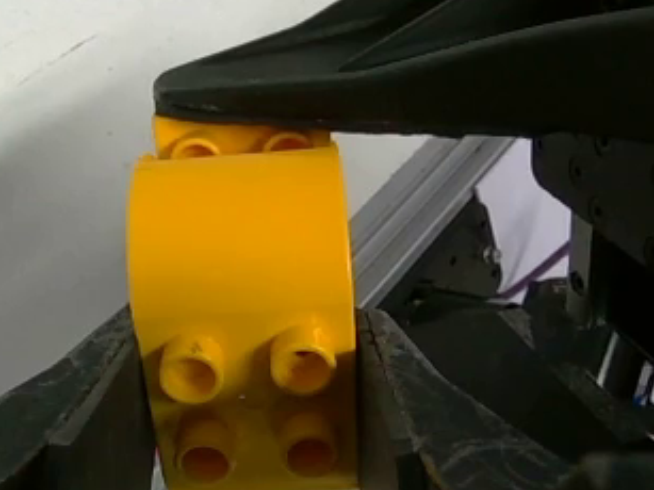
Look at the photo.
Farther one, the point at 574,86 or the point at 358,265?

point at 358,265

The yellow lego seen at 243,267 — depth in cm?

12.2

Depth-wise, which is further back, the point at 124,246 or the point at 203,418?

point at 124,246

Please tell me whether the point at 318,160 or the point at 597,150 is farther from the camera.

point at 597,150

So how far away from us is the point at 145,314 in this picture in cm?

12.4

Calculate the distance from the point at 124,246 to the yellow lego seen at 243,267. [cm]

23.0

